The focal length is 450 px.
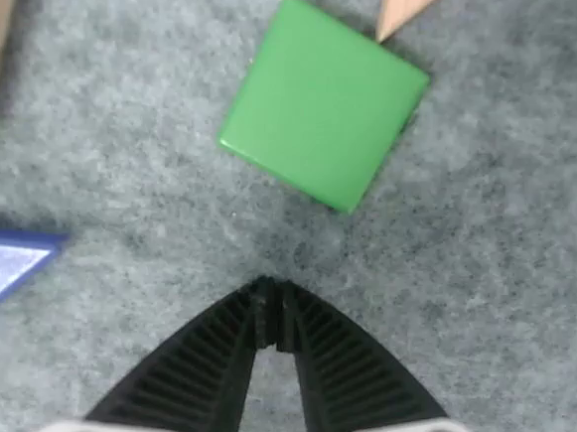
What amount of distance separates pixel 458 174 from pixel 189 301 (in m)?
0.07

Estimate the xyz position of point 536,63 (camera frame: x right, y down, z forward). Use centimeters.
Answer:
(5.7, -3.5, 10.3)

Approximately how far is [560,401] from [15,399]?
0.15 m

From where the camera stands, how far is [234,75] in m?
0.10

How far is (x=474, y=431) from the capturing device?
13.0cm

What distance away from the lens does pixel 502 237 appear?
11.4cm

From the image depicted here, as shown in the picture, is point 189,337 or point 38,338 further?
point 38,338

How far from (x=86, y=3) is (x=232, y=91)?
3.6cm

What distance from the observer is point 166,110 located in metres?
0.10

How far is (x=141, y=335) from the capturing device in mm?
119

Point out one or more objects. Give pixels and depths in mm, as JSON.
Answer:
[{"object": "green square", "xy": [325, 100], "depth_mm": 95}]

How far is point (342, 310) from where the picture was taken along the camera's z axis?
0.390 feet

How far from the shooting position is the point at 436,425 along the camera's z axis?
2.91 inches

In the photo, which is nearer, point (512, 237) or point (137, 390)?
point (137, 390)

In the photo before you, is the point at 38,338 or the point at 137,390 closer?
the point at 137,390

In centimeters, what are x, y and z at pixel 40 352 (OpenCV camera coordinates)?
(-6.5, 3.6, 12.0)

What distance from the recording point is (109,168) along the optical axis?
0.353 feet

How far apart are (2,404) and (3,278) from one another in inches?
1.81
